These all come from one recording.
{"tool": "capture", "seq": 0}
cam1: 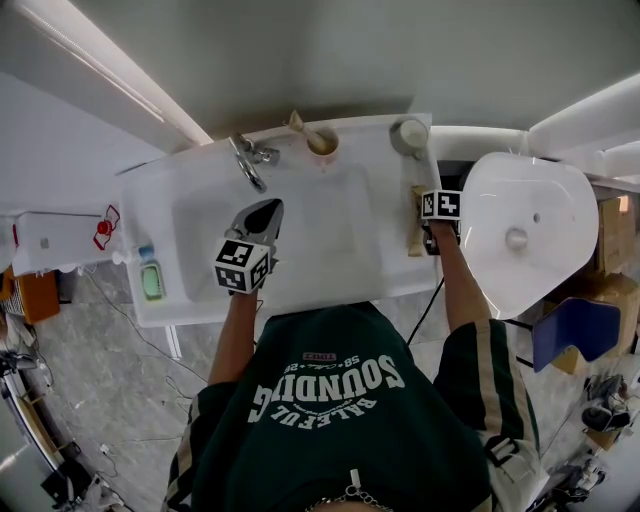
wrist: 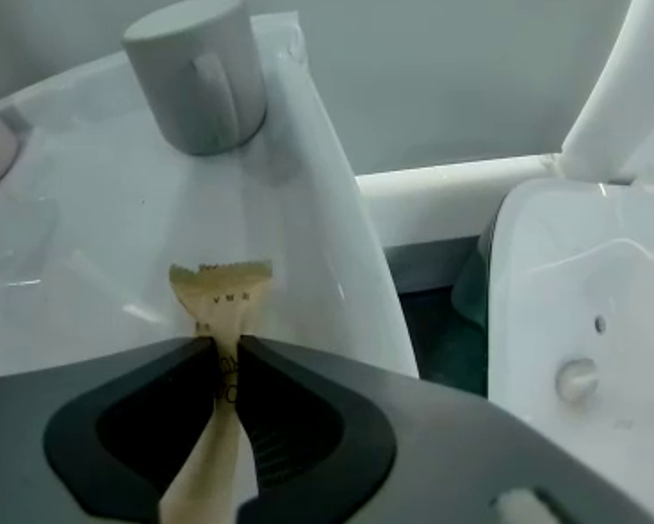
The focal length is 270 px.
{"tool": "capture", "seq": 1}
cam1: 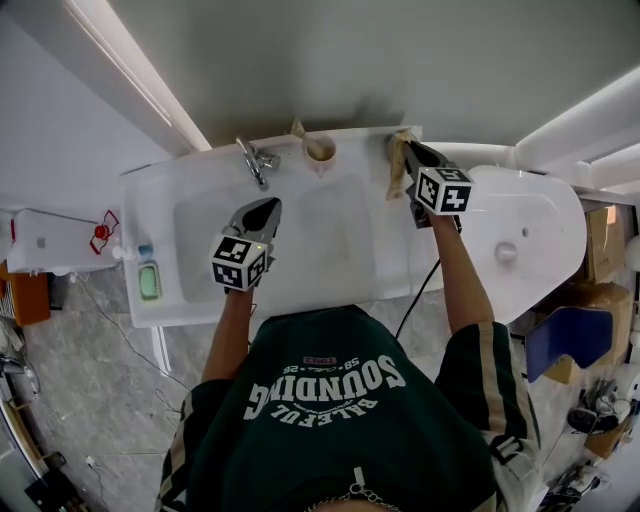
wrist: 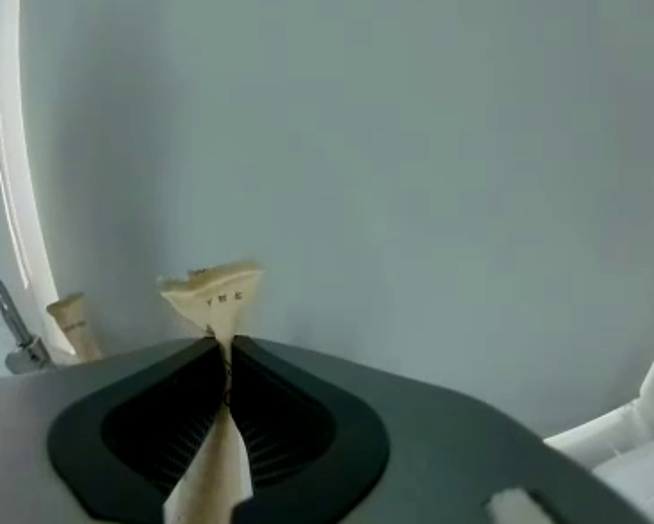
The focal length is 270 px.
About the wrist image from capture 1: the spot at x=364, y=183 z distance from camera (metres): 0.34
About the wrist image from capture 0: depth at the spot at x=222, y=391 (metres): 0.10
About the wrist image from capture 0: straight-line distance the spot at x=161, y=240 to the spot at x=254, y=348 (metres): 0.10
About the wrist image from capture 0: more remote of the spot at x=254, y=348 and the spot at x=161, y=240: spot at x=161, y=240
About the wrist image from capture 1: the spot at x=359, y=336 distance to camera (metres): 0.43
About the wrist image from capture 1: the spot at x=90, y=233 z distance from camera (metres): 0.37
